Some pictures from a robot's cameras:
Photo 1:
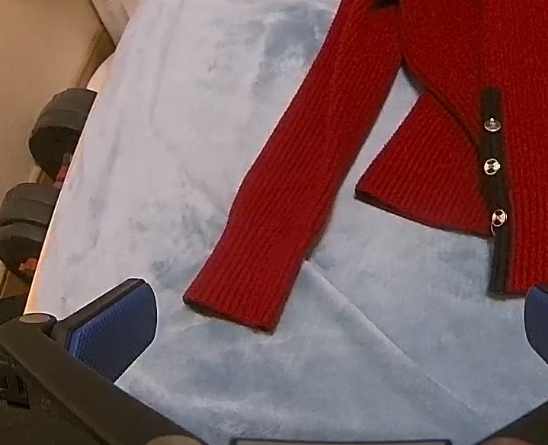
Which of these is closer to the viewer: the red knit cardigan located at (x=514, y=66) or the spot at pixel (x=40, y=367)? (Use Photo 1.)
The spot at pixel (x=40, y=367).

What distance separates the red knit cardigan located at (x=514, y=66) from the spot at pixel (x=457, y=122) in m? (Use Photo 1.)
0.082 meters.

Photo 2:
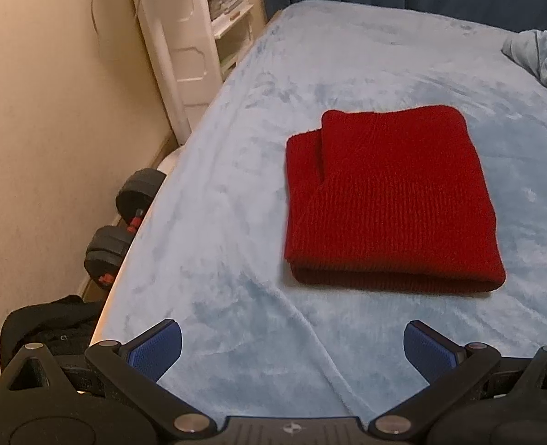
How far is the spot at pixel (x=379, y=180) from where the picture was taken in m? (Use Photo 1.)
0.484 meters.

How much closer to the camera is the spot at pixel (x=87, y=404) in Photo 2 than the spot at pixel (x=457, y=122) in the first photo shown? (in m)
0.434 meters.

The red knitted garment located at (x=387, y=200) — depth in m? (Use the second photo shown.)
0.376 meters.

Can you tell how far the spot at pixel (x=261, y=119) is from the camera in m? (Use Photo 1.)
0.539 meters.

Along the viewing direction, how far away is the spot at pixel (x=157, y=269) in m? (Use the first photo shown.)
0.468 meters.

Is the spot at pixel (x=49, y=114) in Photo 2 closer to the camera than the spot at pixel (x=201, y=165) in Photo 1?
No.

